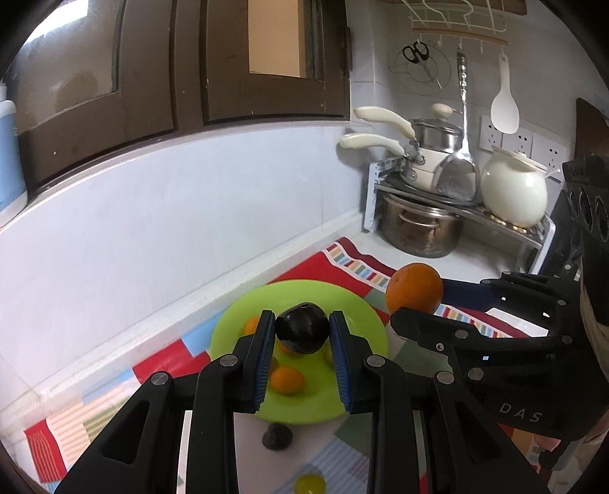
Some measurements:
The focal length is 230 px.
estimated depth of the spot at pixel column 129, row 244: 0.20 m
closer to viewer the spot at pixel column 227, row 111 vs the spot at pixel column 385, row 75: The spot at pixel column 227, row 111
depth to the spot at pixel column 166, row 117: 0.22 m
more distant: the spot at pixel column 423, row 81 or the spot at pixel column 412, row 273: The spot at pixel column 423, row 81
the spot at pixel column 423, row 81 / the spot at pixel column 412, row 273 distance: 0.50 m
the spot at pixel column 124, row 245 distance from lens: 0.19 m
